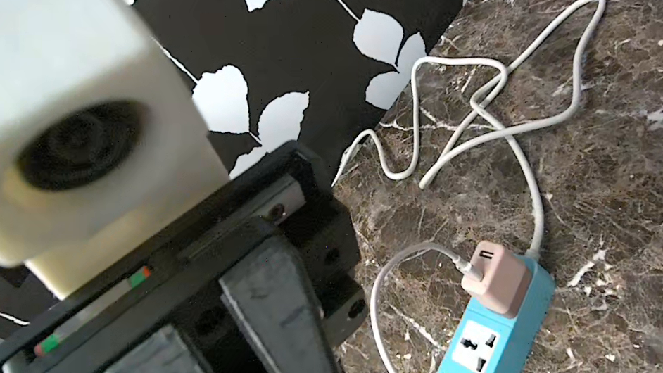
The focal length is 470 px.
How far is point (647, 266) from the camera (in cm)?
35.2
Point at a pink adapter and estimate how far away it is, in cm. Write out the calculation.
Location: (493, 280)
Edge pixels: (483, 305), (512, 251)
Apparent span = √((512 - 483)² + (305 - 251)²) = 61 px
True span ≈ 4.3 cm
Depth = focal length × true span / apparent span = 470 × 4.3 / 61 = 33.1 cm
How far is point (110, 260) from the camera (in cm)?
12.3
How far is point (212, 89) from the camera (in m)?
0.688
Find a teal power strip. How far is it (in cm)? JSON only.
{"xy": [485, 364], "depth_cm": 36.7}
